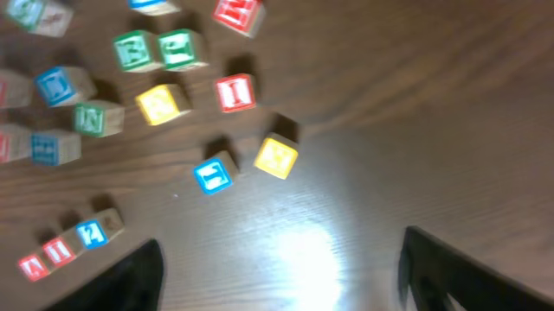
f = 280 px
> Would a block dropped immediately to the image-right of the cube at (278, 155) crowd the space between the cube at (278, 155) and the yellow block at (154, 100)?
no
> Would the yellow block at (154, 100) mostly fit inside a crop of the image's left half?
yes
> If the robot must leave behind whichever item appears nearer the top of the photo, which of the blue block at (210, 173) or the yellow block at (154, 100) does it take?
the blue block
